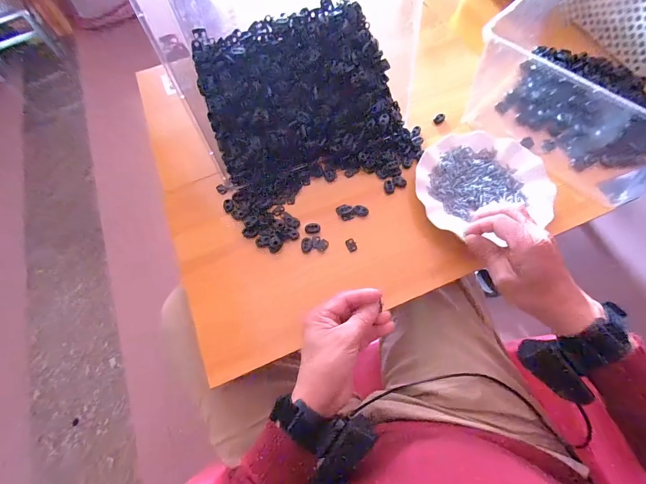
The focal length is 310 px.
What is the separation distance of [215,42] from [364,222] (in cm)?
33.2

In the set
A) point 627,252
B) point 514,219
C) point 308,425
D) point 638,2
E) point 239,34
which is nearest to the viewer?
point 308,425

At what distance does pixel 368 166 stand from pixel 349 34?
19.1 centimetres

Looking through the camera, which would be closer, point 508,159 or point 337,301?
point 337,301

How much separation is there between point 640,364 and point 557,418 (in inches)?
4.75

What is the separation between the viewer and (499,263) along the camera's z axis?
1.078 feet

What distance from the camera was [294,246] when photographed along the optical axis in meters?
0.436

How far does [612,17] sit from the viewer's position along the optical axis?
541 millimetres

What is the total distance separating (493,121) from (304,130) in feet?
1.019

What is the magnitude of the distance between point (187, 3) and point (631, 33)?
71.6 cm

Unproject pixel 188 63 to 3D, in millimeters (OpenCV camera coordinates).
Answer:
(-188, -249, 432)

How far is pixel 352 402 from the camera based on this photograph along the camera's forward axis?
1.510ft

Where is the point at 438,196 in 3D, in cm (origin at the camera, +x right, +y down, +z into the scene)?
(16.6, -6.6, 44.2)

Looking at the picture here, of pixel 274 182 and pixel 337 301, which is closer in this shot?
pixel 337 301

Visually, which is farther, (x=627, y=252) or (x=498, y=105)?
(x=627, y=252)

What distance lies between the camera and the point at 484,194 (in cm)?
44.2

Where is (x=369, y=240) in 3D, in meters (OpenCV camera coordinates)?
(0.065, -0.003, 0.432)

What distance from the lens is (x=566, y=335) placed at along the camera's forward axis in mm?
310

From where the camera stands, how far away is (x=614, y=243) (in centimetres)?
104.6

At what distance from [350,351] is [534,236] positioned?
0.214 m

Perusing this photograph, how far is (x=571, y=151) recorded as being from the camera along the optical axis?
480 mm

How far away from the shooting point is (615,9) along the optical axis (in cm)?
53.3

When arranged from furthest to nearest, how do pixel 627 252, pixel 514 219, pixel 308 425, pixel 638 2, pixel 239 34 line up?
pixel 627 252, pixel 638 2, pixel 239 34, pixel 514 219, pixel 308 425
